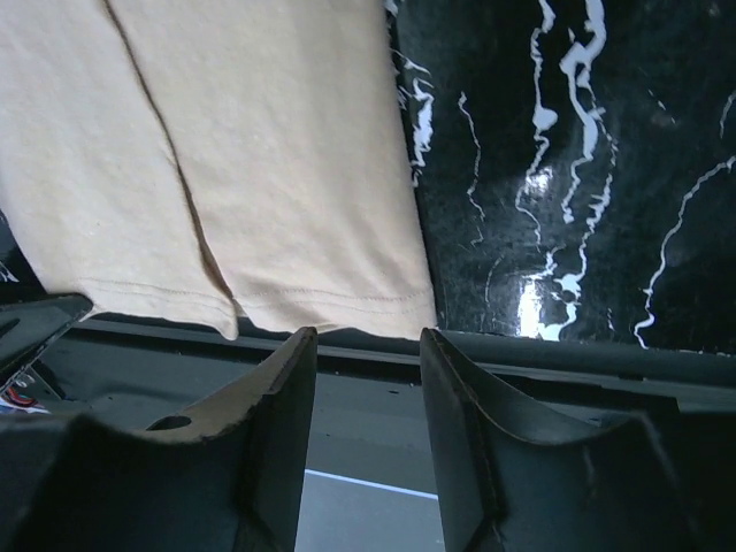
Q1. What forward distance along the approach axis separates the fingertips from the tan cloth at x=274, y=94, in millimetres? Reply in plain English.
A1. Along the tool axis, the tan cloth at x=274, y=94 sits beyond the tool tip by 74 millimetres.

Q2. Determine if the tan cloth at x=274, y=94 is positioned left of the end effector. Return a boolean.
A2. True

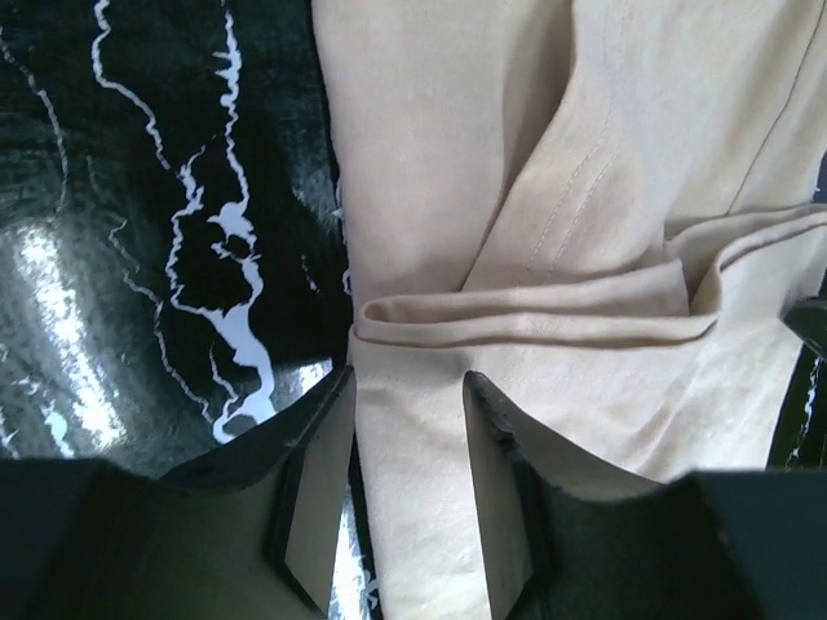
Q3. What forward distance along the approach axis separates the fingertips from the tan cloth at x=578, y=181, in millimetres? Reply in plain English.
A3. Along the tool axis, the tan cloth at x=578, y=181 sits beyond the tool tip by 48 millimetres.

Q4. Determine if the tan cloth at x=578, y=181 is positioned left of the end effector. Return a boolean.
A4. False

